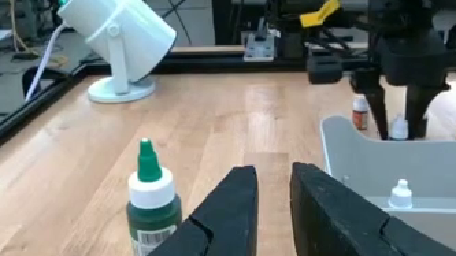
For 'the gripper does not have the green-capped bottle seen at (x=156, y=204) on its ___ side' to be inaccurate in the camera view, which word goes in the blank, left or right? Left
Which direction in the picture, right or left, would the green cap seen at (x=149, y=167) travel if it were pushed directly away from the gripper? Left
